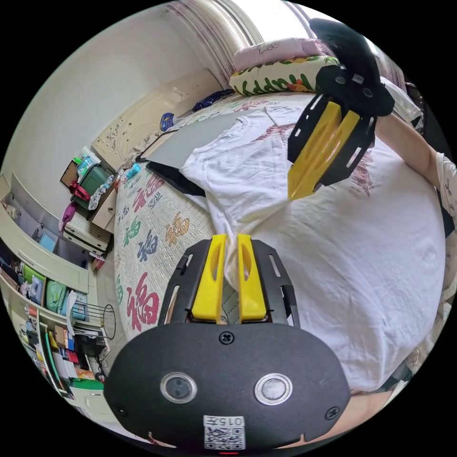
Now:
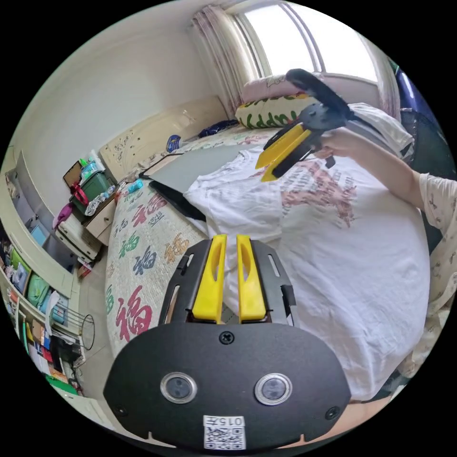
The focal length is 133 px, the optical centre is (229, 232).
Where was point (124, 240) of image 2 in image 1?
[127, 227]
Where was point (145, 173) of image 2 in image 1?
[142, 157]
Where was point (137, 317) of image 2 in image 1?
[146, 306]
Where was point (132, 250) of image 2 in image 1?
[135, 236]
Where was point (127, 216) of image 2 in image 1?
[128, 203]
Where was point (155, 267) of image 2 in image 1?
[158, 252]
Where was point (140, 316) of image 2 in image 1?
[148, 304]
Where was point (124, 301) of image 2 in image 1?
[132, 290]
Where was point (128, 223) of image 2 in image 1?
[129, 209]
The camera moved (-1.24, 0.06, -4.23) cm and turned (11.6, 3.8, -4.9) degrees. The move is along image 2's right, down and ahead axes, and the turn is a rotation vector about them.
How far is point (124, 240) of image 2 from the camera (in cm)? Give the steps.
In image 1: (127, 227)
Lens distortion: too large to triangulate
Estimated depth ≈ 56.4 cm
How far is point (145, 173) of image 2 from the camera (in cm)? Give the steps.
In image 1: (142, 157)
Lens distortion: too large to triangulate
Estimated depth ≈ 153.2 cm
